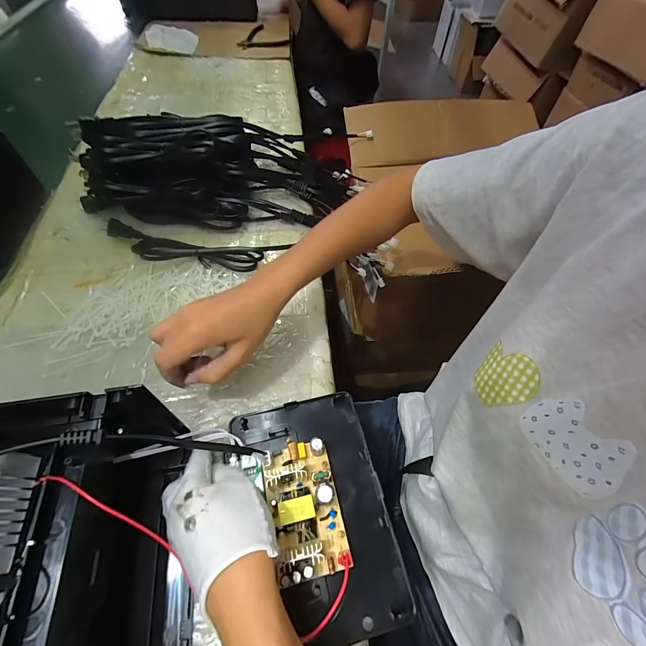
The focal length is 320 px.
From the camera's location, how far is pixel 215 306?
0.289 m

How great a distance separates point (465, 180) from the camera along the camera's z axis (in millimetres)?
308

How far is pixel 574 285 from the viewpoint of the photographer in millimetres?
216

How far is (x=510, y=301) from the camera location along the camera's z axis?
0.948 ft

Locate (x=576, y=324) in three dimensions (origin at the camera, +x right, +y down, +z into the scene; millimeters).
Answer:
(170, 1, 215)

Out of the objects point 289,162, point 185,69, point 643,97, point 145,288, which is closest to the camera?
point 643,97

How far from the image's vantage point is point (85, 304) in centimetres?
40.3

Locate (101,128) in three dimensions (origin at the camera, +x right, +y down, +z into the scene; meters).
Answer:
(-0.296, -0.260, 0.427)

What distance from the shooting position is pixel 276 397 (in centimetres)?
35.1

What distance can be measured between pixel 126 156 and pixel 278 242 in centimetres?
23.0

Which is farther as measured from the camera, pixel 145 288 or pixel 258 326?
pixel 145 288

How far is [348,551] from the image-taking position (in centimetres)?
25.8

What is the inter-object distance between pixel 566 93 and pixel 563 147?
2.109 meters

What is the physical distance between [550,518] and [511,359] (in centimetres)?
11.2

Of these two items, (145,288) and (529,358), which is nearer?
(529,358)

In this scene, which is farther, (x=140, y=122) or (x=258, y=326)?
(x=140, y=122)

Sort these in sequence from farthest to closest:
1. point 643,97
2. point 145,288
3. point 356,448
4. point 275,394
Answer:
point 145,288 → point 275,394 → point 356,448 → point 643,97

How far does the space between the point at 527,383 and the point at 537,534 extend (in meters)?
0.111

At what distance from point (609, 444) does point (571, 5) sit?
234.2 centimetres

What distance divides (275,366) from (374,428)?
230 millimetres

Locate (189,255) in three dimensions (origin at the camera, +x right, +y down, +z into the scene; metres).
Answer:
(-0.187, -0.094, 0.448)

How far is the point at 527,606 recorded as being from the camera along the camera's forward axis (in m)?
0.230

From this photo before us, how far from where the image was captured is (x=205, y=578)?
0.624 ft
